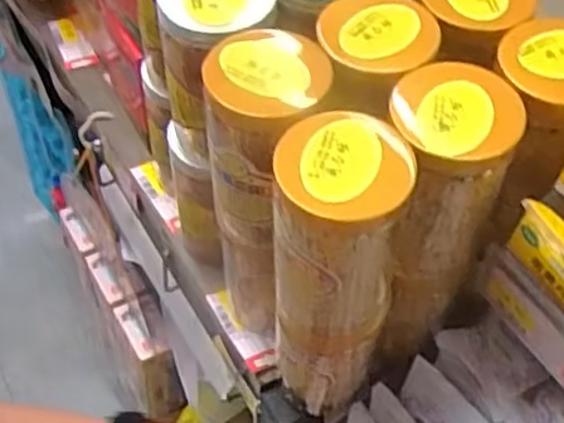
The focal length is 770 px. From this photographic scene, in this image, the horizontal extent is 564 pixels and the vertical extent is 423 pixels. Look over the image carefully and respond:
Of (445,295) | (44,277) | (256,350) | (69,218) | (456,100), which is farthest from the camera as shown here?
(44,277)

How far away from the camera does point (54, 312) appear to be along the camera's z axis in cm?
179.1

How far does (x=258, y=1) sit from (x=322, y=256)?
0.196 m

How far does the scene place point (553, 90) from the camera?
0.482 metres

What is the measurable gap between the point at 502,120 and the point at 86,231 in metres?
0.823

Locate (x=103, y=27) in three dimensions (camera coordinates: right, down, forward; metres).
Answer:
(-0.216, -0.224, 0.933)

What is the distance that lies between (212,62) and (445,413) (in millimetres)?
340

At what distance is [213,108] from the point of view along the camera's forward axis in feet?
1.608

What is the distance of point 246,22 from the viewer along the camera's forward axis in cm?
53.1

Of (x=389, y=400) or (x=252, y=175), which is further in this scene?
(x=389, y=400)

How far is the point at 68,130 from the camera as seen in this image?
3.685 ft

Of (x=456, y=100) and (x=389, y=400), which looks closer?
(x=456, y=100)

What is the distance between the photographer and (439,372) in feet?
2.075

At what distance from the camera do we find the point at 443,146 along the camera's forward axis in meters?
0.459

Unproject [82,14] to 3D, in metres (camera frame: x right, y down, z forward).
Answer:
(-0.242, -0.239, 0.935)

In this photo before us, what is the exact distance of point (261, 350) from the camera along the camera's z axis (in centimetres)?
68.2

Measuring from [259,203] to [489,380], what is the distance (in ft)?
0.793

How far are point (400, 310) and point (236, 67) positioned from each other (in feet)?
0.848

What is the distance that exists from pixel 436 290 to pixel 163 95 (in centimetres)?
29.0

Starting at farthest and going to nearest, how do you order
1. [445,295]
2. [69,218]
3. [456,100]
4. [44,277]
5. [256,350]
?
[44,277] → [69,218] → [256,350] → [445,295] → [456,100]

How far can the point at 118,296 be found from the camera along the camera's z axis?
1111 millimetres

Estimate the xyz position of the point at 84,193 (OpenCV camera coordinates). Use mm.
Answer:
(-278, -26, 1087)
